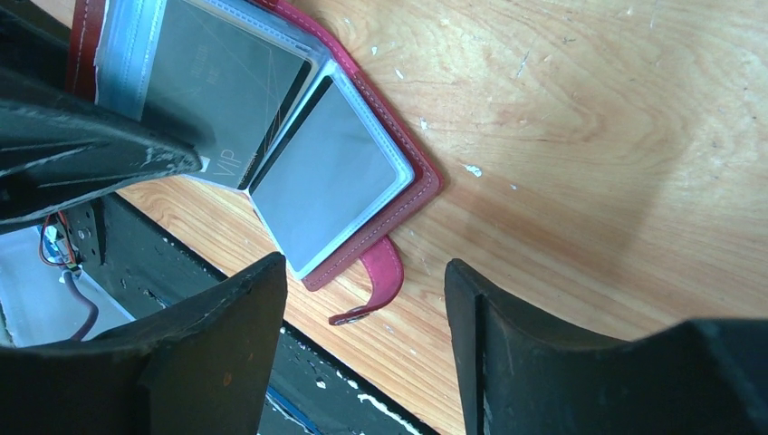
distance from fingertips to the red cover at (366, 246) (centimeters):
2.7
